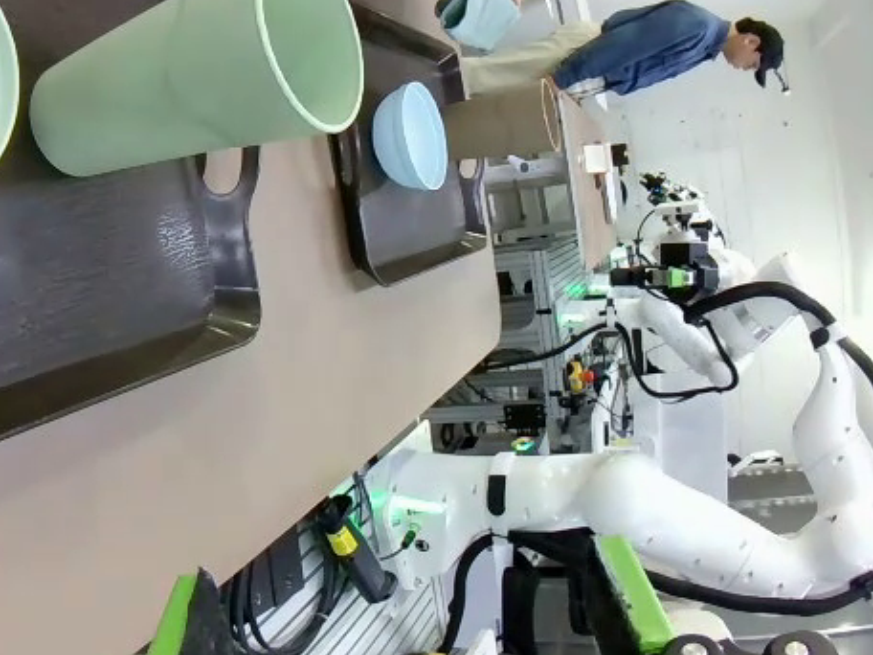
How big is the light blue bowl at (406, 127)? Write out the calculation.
True span ~ 11.4 cm
Opposite edges: (398, 89), (418, 188)
Span in the image = sqrt((418 - 398)**2 + (188 - 89)**2) = 101 px
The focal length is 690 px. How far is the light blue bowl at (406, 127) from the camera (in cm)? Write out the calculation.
Distance = focal length * true span / span in the image = 690 * 11.4 / 101 = 77.9 cm
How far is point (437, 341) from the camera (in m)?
1.061
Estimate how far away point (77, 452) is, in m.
0.389
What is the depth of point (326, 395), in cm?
71.9
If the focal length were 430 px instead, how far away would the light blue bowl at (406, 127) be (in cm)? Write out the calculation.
Distance = focal length * true span / span in the image = 430 * 11.4 / 101 = 48.5 cm
